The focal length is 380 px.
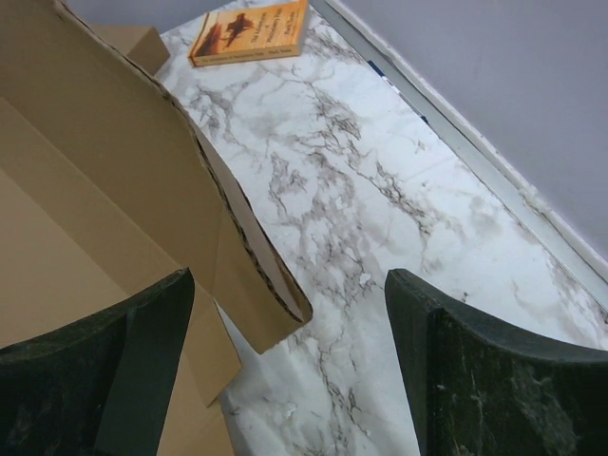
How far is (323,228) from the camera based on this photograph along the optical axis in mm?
368

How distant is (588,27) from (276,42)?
1.279 ft

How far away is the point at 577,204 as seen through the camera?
1.022 feet

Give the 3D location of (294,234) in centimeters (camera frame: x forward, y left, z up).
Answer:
(37.2, 1.2, -0.4)

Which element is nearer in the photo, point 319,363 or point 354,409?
point 354,409

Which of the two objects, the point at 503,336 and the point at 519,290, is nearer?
the point at 503,336

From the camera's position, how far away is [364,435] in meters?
0.267

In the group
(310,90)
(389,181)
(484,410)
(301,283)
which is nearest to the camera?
(484,410)

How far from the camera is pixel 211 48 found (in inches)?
22.01

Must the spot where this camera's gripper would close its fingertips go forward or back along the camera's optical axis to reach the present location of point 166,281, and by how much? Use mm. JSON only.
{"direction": "back", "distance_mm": 22}

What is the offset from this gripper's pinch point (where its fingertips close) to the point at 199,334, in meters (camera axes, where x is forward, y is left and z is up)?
(0.146, 0.077, -0.065)

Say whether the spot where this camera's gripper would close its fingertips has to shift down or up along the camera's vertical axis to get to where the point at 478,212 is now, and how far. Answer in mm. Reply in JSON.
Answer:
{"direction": "up", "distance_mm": 34}

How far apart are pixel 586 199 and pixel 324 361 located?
25.0 cm

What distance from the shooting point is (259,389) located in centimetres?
30.0

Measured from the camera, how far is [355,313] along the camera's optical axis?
0.315m

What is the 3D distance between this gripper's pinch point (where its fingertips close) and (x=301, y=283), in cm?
19.4

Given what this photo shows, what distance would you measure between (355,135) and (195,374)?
0.295 meters

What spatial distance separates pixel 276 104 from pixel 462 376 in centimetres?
45.2

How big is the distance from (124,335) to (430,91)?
0.439 m

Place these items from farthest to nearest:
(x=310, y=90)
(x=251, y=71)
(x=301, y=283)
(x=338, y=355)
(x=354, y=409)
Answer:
(x=251, y=71)
(x=310, y=90)
(x=301, y=283)
(x=338, y=355)
(x=354, y=409)

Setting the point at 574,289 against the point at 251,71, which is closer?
the point at 574,289

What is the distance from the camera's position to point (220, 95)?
1.714 feet

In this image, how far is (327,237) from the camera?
361mm

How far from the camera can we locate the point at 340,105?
0.456 meters

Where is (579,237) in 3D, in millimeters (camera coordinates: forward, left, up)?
(311, -231, -7)

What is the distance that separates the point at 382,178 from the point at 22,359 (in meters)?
0.353

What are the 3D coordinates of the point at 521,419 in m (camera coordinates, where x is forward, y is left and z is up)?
(0.062, -0.036, -0.032)
